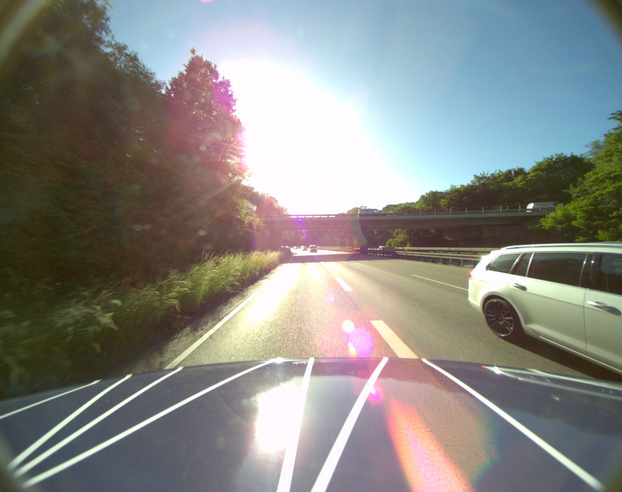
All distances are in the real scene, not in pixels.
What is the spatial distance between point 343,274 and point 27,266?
36.7 ft

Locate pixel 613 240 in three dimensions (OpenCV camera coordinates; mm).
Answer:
(26771, -680, 19435)

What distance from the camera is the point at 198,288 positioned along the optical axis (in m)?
5.25

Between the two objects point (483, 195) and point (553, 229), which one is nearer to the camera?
point (553, 229)

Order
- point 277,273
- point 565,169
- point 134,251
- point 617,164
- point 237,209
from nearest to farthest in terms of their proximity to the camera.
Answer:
point 134,251
point 277,273
point 237,209
point 617,164
point 565,169

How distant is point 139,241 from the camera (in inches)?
319

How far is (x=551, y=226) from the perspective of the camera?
2435 cm

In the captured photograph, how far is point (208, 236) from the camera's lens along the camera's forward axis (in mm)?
13095

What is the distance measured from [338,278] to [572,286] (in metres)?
8.12

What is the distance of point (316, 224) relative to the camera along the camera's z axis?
1611 inches

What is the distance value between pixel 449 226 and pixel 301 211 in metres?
30.1

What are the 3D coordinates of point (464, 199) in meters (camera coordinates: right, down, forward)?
(35.66, -11.44, 51.09)

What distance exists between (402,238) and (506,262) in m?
59.1

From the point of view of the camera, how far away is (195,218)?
36.5ft

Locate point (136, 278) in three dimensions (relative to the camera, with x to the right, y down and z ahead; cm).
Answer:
(-599, 103, 745)

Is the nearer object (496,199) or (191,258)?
(191,258)

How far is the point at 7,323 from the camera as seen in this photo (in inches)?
169

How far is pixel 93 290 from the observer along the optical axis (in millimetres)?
6407

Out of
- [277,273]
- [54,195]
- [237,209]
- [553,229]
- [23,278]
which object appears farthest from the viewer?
[553,229]

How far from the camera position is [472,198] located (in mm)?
50129

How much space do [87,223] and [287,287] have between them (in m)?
6.47

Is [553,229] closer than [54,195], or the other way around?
[54,195]

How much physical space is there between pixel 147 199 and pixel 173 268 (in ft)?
10.1
